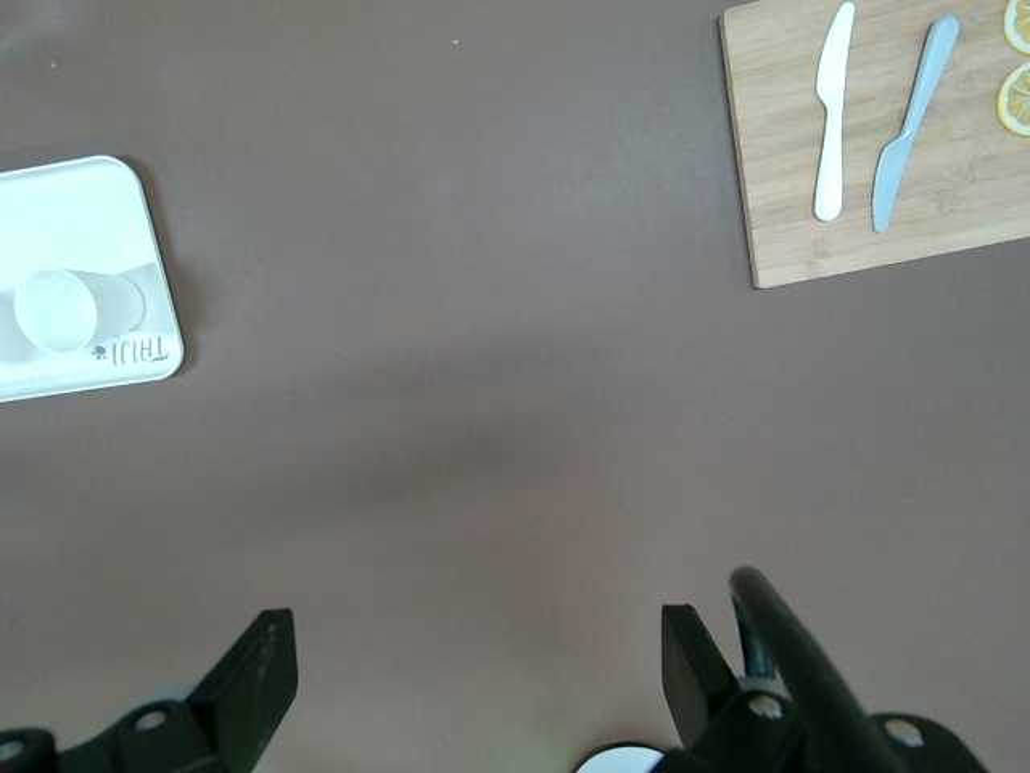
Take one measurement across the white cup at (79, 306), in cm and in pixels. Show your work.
Physical size ≈ 7.0 cm
Edge pixels: (79, 271), (79, 348)
Size in the image = 348 - 271 = 77 px
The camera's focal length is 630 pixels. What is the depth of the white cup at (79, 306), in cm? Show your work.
Depth = focal length × physical size / size in the image = 630 × 7.0 / 77 = 57.3 cm
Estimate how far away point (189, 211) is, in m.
0.605
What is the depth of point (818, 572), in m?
0.640
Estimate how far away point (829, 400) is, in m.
0.600
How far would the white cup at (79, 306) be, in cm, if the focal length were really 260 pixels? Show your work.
Depth = focal length × physical size / size in the image = 260 × 7.0 / 77 = 23.6 cm
